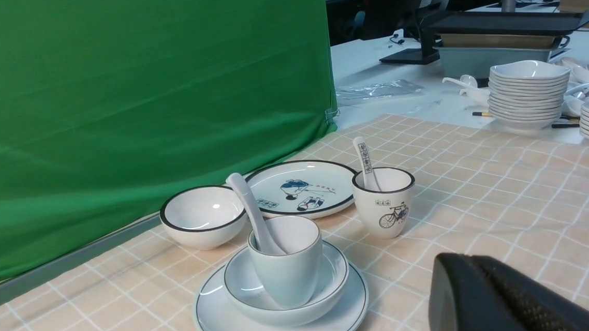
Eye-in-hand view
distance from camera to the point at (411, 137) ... 92.6 cm
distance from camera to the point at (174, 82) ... 70.6 cm
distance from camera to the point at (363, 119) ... 105.1 cm
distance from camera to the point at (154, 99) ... 68.8 cm
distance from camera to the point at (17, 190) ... 58.3 cm
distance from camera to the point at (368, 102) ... 116.6 cm
